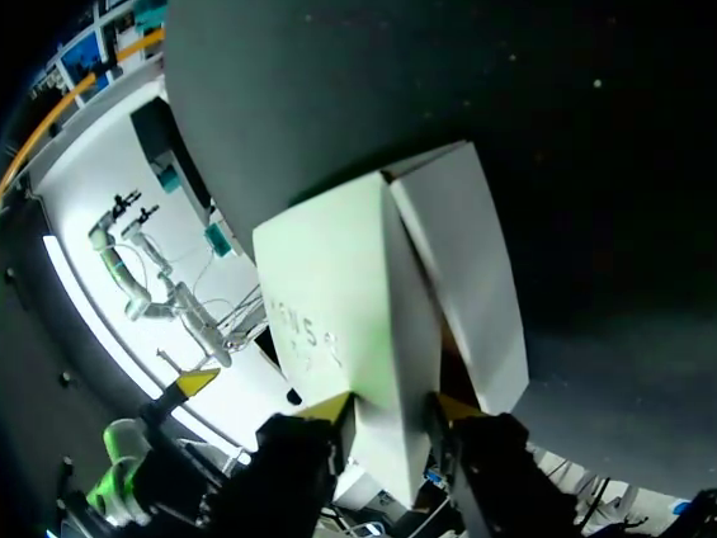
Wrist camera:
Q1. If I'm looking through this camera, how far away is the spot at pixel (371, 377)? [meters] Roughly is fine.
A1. 0.10 m

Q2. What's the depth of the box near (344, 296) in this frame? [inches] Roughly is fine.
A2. 4 in

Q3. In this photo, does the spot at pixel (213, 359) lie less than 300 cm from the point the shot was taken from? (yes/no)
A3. Yes

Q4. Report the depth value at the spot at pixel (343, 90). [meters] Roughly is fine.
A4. 0.10 m

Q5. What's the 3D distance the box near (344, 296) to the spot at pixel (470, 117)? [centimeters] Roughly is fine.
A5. 8 cm

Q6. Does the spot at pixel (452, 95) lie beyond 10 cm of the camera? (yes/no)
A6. No

